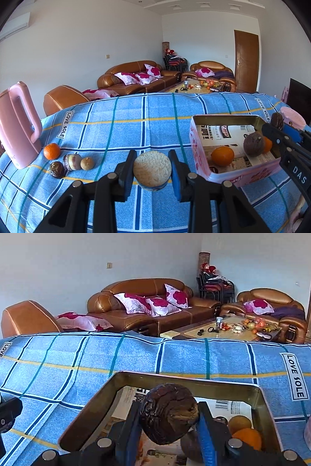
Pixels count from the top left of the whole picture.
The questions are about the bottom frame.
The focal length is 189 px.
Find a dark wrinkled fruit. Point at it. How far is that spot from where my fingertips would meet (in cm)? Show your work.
Where the fingertips would meet: at (169, 409), depth ≈ 12.9 cm
Dark wrinkled fruit: at (168, 417), depth ≈ 10.2 cm
Forward = object depth - fingertip depth = 10.2 - 12.9 = -2.7 cm
Right of the fingertips ≈ -0.1 cm
Down from the fingertips ≈ -0.3 cm
Straight-line distance = √(forward² + right² + down²) = √((-2.7)² + (-0.1)² + (-0.3)²) = 2.7 cm
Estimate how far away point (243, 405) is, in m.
0.247
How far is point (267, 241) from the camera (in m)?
3.044
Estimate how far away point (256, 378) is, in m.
0.279
